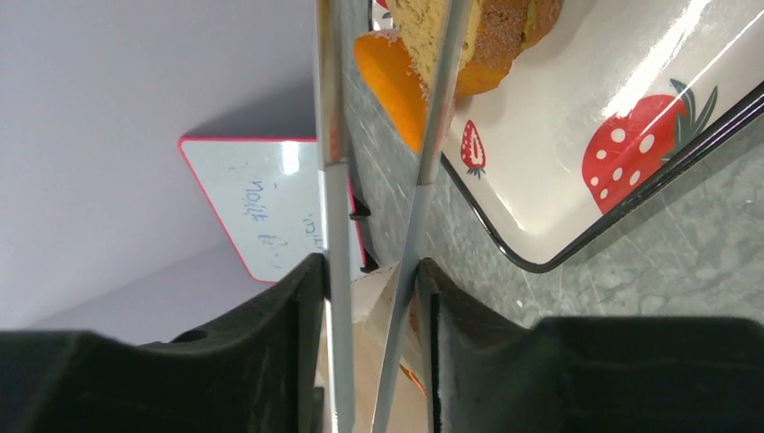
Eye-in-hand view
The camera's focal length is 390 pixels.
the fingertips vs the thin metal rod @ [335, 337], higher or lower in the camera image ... higher
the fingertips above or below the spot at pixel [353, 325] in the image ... above
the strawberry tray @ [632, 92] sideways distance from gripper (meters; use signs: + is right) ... 0.110
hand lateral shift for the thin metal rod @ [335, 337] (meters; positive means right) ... -0.014
